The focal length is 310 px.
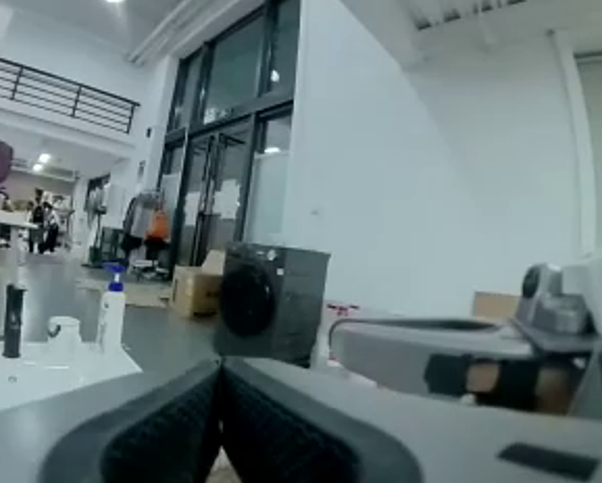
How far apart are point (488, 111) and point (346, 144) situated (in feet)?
3.751

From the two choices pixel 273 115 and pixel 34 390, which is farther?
pixel 273 115

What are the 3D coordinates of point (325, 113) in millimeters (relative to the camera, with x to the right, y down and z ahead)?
(269, -1186, 2842)

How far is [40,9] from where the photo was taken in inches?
145.16

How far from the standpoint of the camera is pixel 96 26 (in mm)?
4677

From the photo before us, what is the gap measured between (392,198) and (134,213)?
13.593ft

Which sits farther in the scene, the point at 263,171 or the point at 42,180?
the point at 42,180

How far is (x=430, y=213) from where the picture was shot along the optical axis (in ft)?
7.419

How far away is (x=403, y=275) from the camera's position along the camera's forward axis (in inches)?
92.34

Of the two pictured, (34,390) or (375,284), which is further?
(375,284)

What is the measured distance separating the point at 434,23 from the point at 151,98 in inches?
213.74

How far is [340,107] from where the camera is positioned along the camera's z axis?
9.010 ft

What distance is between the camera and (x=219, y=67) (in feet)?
15.509

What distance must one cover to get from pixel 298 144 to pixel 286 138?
72.3cm

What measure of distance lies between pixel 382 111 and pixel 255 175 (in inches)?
72.71

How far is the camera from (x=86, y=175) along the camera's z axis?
23.219 ft

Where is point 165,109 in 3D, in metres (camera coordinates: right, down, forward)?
(-2.536, -2.568, 5.302)

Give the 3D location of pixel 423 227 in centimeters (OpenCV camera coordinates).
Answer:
(87.8, -8.5, 228.1)

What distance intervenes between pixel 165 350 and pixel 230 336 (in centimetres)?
46.8

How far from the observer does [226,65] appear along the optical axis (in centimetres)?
460.6

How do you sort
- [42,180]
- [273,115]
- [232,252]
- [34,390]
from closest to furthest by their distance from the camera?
[34,390] → [232,252] → [273,115] → [42,180]

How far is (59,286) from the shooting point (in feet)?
9.421

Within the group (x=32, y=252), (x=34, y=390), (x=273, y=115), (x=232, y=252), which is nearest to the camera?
(x=34, y=390)
